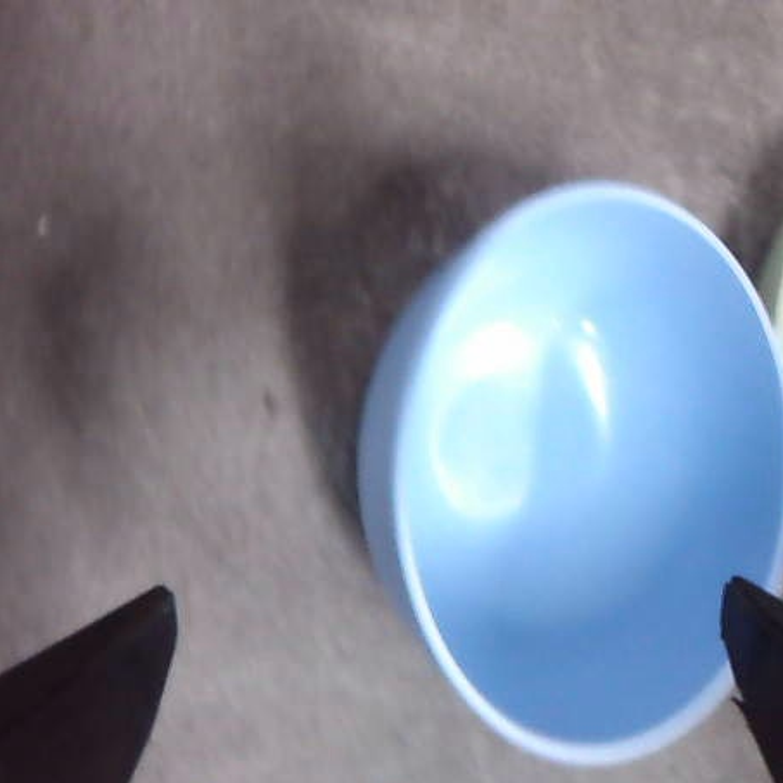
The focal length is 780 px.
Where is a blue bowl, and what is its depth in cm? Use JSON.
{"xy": [574, 457], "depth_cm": 25.0}
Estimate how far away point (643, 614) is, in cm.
23.4
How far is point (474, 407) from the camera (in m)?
0.228
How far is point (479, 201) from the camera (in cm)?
23.5
